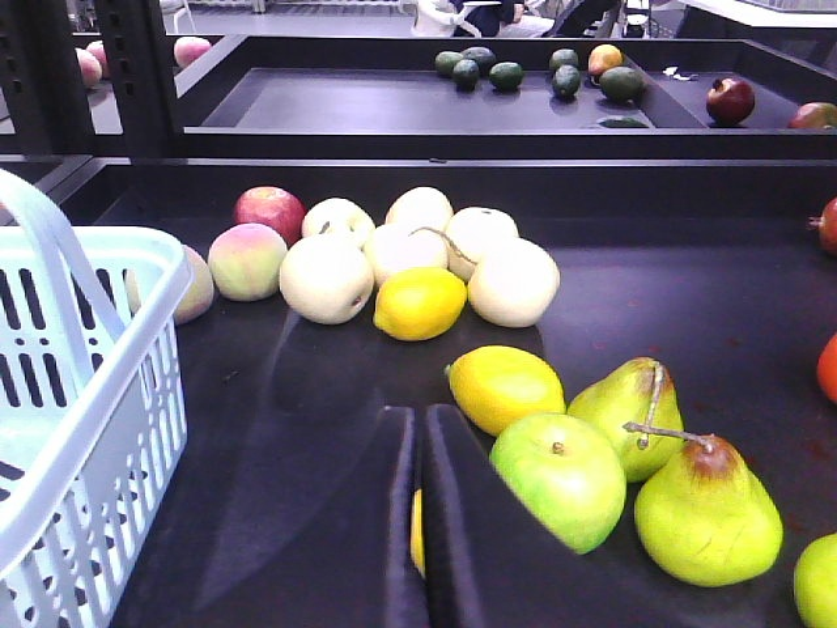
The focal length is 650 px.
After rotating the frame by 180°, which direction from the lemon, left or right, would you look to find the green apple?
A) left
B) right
A
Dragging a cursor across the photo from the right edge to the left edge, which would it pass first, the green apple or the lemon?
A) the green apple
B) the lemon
A
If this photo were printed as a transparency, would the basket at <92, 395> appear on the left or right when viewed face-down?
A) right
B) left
A
